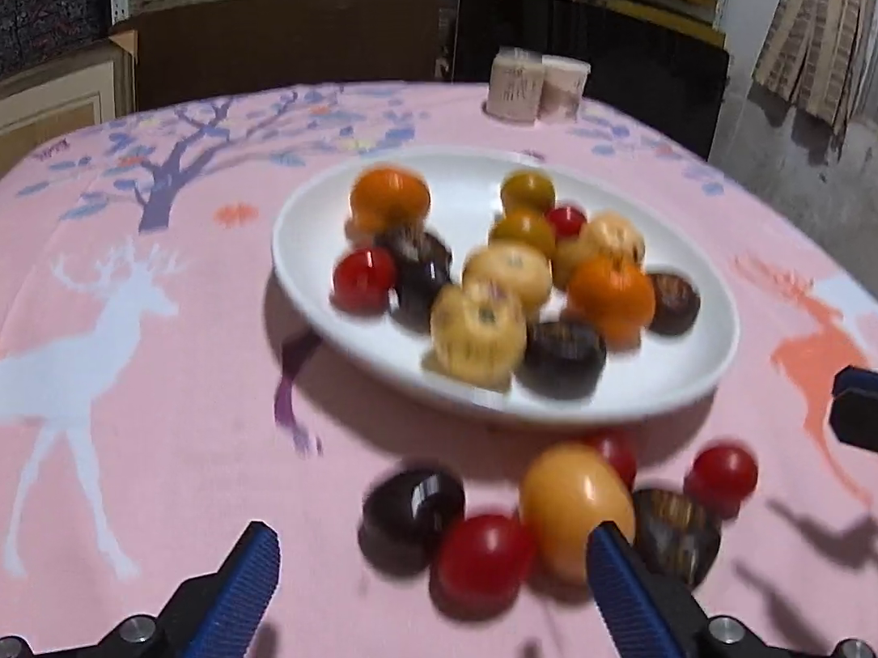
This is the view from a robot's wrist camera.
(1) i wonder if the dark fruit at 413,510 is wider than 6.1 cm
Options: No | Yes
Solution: No
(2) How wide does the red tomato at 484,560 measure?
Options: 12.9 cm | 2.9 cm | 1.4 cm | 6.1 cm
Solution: 2.9 cm
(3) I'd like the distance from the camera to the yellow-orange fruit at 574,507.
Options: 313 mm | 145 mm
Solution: 145 mm
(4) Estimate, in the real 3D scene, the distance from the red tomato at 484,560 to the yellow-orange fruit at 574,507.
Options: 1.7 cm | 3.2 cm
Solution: 3.2 cm
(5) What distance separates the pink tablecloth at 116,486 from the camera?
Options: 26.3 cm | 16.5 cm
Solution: 16.5 cm
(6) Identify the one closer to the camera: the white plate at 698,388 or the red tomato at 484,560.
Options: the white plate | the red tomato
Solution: the red tomato
